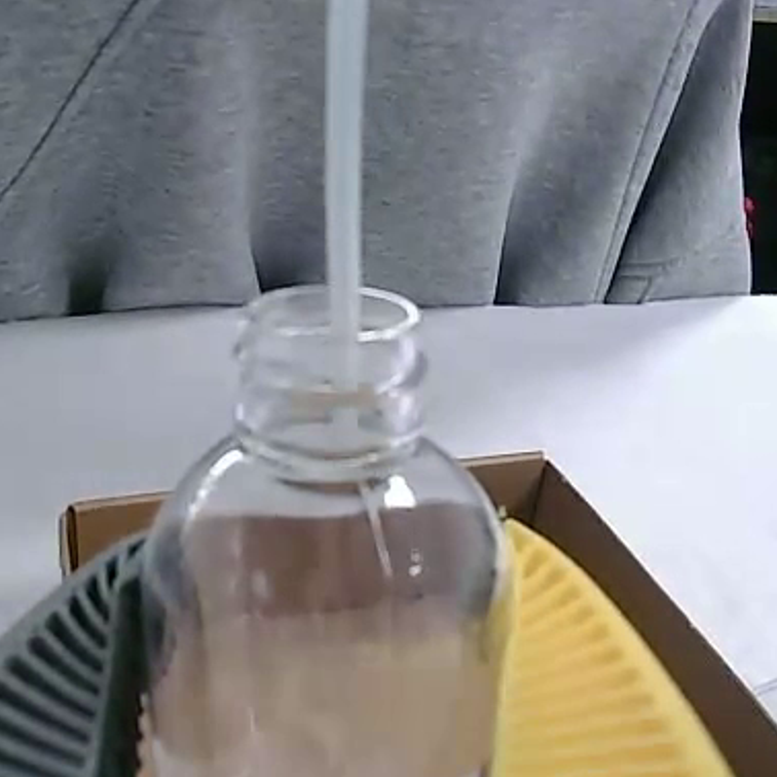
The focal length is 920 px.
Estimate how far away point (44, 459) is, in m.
0.383
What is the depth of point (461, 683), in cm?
9.9
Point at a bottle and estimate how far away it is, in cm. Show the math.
Pixel: (321, 576)
Endpoints: (142, 592), (492, 592)
Span in the image = 492 − 142 = 350 px
True span ≈ 4.0 cm
Depth = focal length × true span ÷ span in the image = 920 × 4.0 ÷ 350 = 10.5 cm
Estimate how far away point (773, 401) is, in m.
0.447
